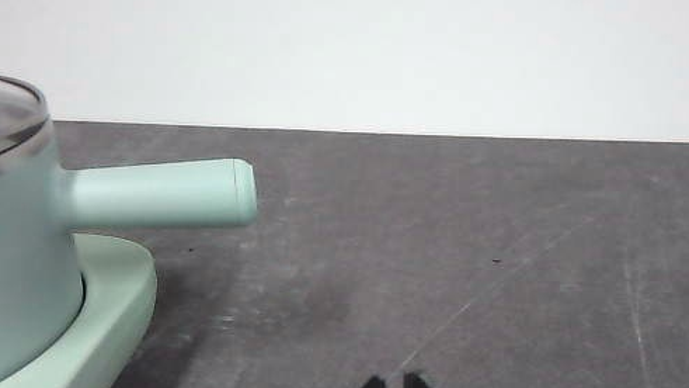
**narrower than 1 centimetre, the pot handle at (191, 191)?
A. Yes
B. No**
B

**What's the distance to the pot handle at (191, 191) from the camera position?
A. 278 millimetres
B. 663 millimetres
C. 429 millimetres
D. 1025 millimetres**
A

